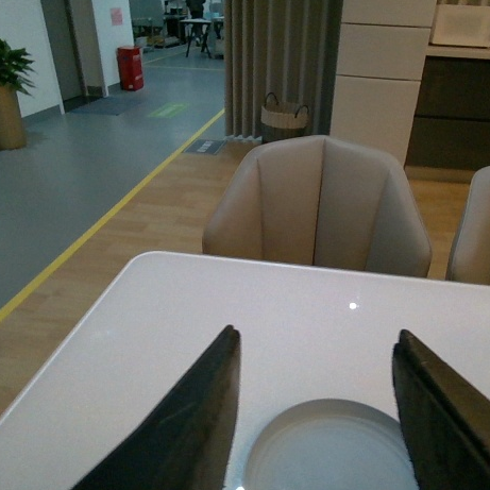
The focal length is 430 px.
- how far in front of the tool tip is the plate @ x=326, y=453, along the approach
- 206 mm
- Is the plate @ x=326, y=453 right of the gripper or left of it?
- right
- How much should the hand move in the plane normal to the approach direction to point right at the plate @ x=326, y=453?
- 45 mm to the right / 342 mm down
